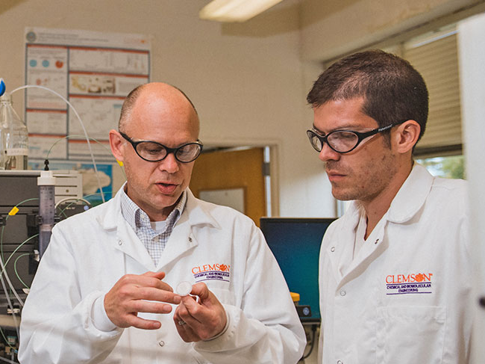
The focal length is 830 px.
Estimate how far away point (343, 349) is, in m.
1.40
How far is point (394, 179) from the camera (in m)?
1.42
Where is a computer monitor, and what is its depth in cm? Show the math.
Pixel: (298, 254)
Endpoints: (286, 217), (315, 319)
Span in the image = √((315 - 286)² + (319 - 217)²) = 106 px
Real span ≈ 28.0 cm
Distance = focal length × real span / span in the image = 830 × 28.0 / 106 = 219.2 cm
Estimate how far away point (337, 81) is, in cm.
142.1
